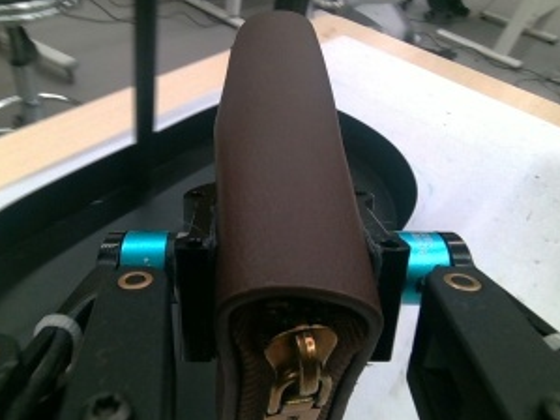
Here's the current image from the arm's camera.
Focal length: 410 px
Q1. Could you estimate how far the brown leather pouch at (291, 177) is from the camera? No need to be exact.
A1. 0.09 m

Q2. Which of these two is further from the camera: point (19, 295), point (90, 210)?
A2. point (90, 210)

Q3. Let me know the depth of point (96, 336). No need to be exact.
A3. 0.06 m

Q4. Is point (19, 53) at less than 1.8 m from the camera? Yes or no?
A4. yes

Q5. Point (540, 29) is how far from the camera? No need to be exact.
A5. 3.29 m

